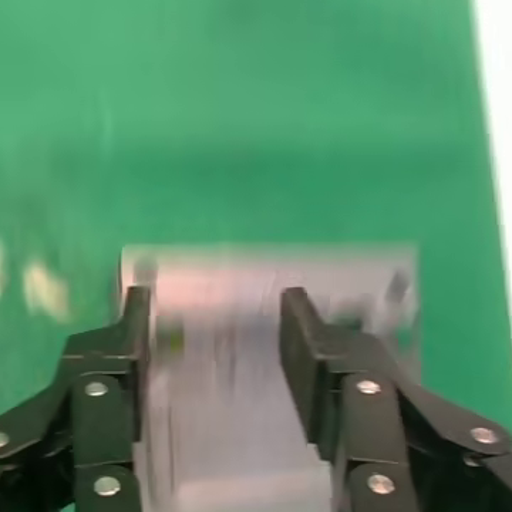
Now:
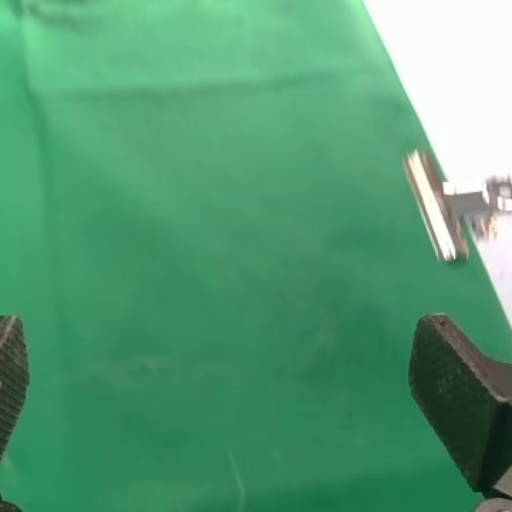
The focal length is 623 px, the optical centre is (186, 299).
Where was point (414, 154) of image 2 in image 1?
out of view
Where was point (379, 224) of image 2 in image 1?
out of view
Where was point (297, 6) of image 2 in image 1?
out of view
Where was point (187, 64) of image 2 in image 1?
out of view
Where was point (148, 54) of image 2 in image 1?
out of view
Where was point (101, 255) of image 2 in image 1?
out of view
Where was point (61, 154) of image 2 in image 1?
out of view
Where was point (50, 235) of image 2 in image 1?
out of view
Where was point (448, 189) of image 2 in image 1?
out of view
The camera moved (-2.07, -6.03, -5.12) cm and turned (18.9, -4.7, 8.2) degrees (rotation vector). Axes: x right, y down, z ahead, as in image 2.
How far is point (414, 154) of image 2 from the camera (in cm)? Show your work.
Same point in image 1: out of view, so can't triangulate
Depth ≈ 39.2 cm
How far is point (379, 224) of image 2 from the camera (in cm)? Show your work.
Same point in image 1: out of view, so can't triangulate
Depth ≈ 37.1 cm
